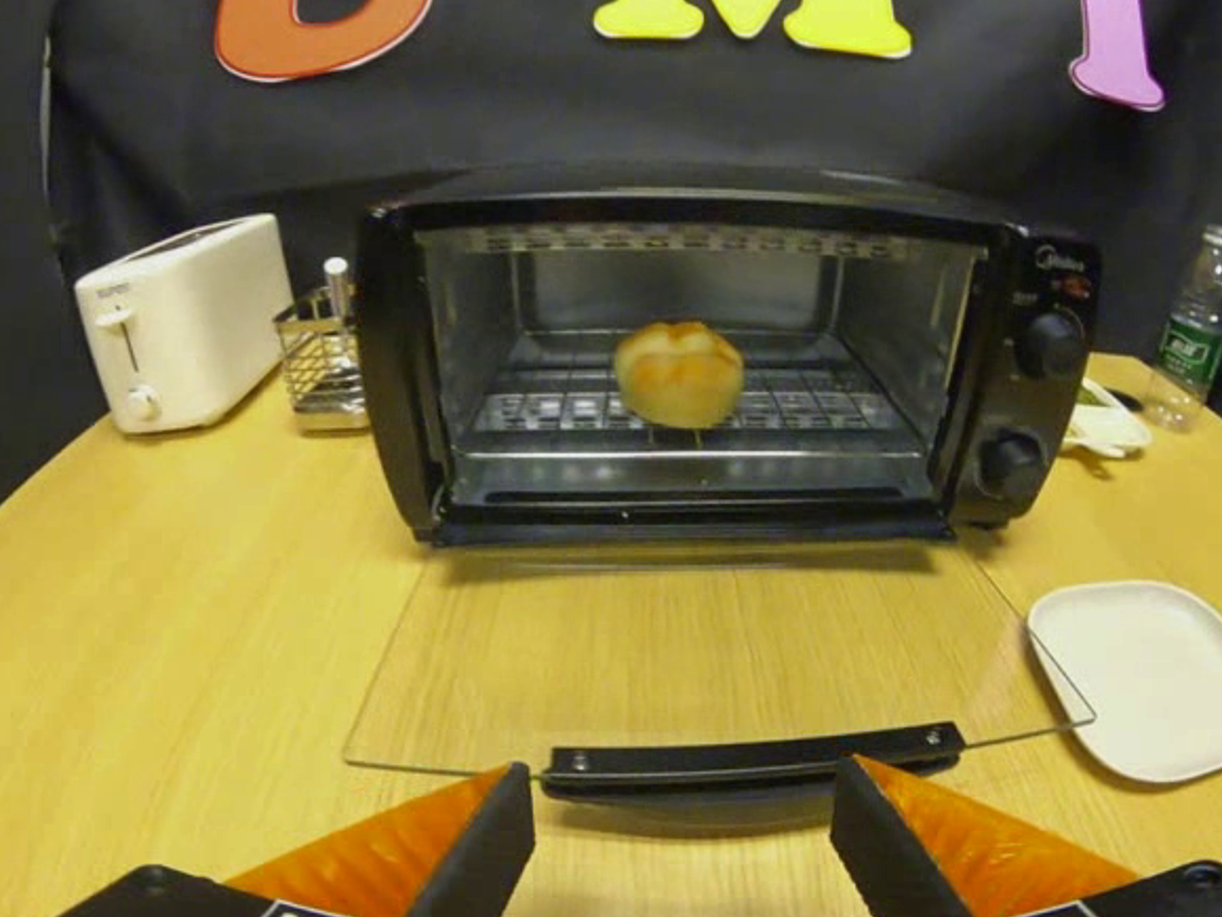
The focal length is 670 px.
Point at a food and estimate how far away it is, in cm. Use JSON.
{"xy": [677, 367], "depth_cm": 34.4}
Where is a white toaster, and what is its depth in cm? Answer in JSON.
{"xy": [182, 300], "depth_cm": 37.4}
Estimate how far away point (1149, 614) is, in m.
0.298
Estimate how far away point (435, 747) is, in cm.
23.4
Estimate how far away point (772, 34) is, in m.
0.542
